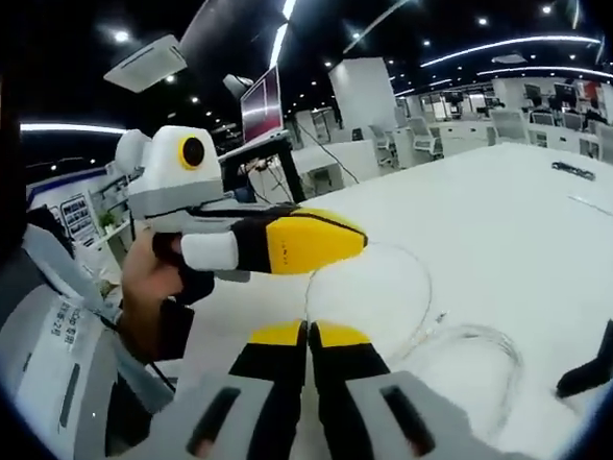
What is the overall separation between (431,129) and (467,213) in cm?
309.7

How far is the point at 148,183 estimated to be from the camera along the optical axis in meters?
0.119

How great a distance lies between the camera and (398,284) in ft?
0.589

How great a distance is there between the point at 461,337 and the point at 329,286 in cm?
13.0

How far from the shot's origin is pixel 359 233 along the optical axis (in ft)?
0.369

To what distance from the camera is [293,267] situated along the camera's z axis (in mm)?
112

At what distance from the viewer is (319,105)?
4.960 m

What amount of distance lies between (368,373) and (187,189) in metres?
0.157

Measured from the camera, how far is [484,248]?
17.1 cm

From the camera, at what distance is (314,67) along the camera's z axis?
403.1cm

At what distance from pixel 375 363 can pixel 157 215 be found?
0.505 feet

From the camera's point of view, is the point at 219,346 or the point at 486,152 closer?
the point at 219,346

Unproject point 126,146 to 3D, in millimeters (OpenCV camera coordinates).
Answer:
(-135, -62, 115)

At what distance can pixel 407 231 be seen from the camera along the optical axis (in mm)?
258

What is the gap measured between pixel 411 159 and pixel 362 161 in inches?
68.44

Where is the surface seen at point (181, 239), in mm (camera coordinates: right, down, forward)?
(-70, 5, 110)

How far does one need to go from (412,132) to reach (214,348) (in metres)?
3.608

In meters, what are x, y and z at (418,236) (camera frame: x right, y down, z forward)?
(0.132, 0.008, 0.237)

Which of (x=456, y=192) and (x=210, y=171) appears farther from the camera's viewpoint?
(x=456, y=192)

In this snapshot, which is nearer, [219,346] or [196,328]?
[219,346]

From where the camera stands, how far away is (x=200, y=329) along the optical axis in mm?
193

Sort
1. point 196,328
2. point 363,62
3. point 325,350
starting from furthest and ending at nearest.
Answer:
point 363,62, point 196,328, point 325,350

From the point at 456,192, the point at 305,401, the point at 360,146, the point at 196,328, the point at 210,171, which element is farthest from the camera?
the point at 360,146
